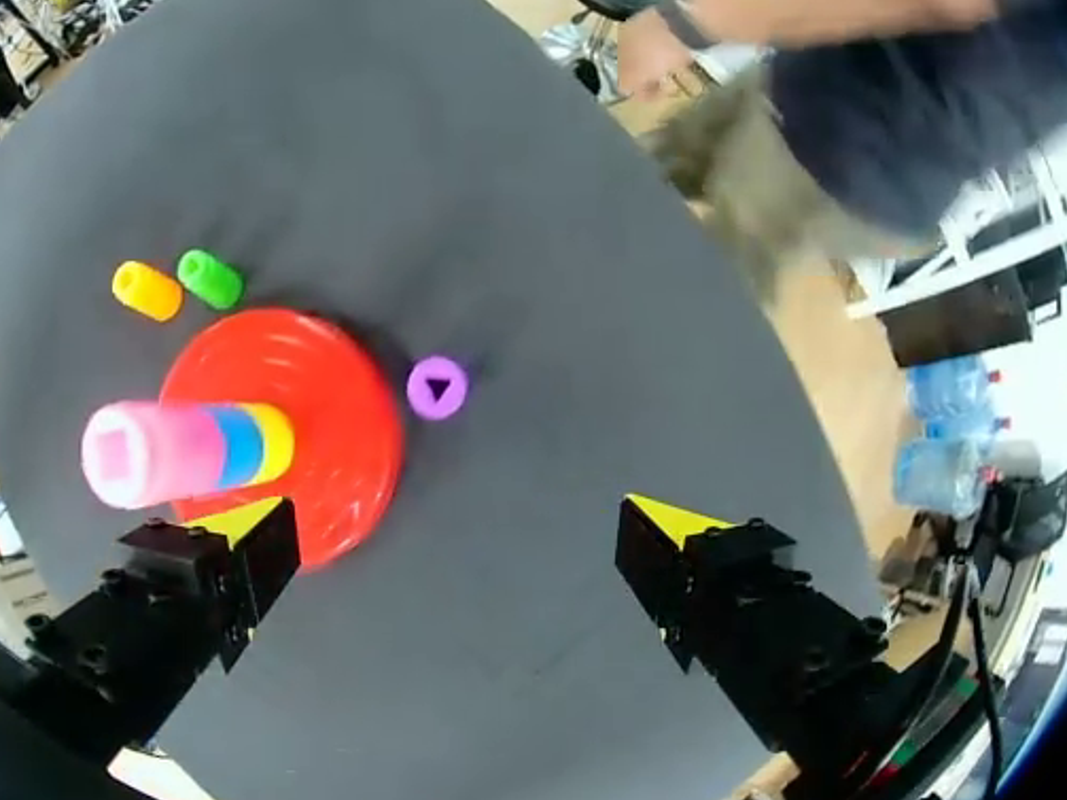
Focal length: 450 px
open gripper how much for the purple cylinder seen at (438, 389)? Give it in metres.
Around 0.032 m

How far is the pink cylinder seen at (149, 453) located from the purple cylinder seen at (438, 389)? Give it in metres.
Around 0.156 m

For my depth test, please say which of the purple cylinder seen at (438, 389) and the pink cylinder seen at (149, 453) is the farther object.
The purple cylinder

